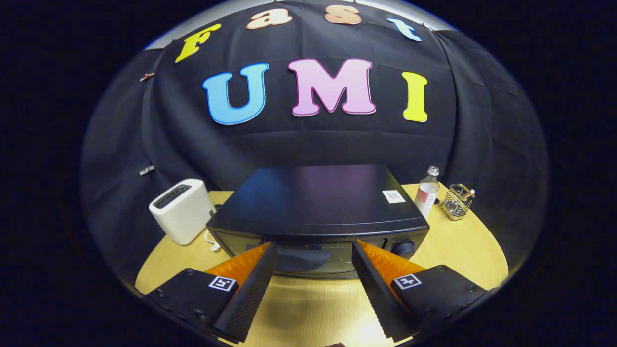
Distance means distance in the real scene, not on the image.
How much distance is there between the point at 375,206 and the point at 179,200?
0.497 metres

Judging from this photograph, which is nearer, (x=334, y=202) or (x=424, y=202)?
(x=334, y=202)

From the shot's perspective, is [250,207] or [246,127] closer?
[250,207]

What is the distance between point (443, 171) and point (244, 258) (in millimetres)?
1128

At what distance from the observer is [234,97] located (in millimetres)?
625

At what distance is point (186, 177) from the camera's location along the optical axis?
75.1 cm

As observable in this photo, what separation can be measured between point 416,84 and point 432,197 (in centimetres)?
69.1

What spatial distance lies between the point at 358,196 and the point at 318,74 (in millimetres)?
646

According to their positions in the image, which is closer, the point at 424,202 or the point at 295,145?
the point at 424,202

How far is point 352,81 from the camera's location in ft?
1.965

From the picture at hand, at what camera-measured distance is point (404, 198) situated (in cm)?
22.7

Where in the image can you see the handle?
(301, 258)

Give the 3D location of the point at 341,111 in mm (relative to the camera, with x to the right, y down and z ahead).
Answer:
(145, -319, 661)

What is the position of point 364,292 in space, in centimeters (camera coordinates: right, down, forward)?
(10.2, 25.0, 20.4)

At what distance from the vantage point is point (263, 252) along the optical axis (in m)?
0.116

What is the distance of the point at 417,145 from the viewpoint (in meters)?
0.708

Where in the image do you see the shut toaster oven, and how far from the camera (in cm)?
(319, 203), 23.9 cm

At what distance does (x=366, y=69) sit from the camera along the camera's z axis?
22.28 inches

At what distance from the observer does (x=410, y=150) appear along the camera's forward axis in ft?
2.362
